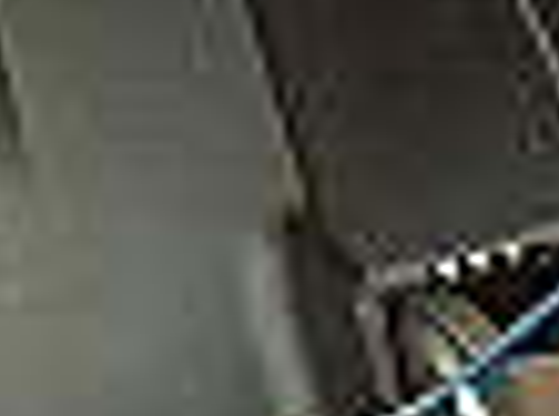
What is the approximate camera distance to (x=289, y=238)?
0.423 meters

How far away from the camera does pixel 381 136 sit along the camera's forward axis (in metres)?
0.483

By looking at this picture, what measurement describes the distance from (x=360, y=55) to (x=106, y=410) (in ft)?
0.750

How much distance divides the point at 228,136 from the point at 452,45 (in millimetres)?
154

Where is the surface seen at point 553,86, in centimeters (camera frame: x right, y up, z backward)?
(15.5, 6.9, -51.8)

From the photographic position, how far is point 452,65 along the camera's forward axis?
508mm

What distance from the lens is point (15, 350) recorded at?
1.301 ft

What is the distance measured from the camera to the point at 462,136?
1.627 feet

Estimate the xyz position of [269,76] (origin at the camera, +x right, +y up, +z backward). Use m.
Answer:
(-0.005, 0.064, -0.451)

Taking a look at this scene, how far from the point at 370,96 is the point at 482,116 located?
0.212 ft

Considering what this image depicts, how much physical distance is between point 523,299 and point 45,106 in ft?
0.758

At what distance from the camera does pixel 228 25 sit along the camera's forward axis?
0.446 meters

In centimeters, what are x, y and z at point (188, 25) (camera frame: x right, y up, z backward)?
(-4.3, 8.7, -44.2)

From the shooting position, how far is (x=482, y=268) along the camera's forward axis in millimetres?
474

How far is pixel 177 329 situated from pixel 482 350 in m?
0.133

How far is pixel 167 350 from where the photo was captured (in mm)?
405

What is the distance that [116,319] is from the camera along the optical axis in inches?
15.96
